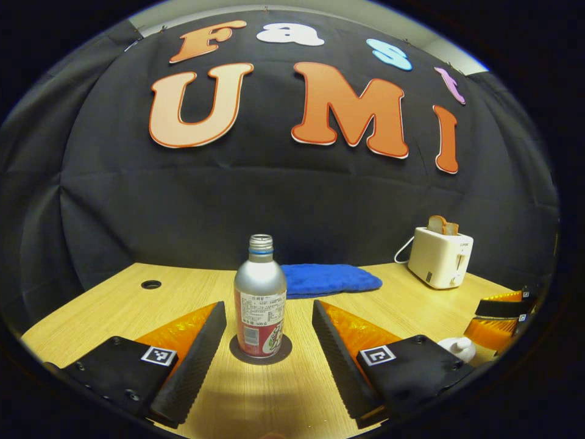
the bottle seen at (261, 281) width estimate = 5.5 centimeters.
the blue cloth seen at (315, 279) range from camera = 42.6 centimeters.
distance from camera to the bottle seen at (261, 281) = 18.7 centimeters.
